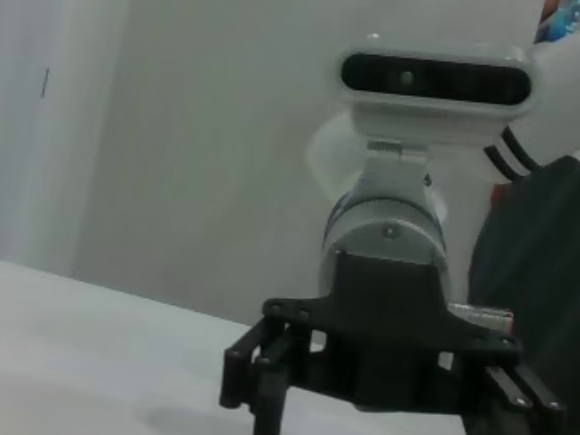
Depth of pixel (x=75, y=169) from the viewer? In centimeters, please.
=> 161.9
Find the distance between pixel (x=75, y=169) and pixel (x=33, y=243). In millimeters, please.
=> 170
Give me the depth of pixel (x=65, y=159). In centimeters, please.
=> 154.5
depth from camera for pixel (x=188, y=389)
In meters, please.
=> 0.715
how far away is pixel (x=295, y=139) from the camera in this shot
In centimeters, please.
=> 173.3
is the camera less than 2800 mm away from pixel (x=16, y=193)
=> yes
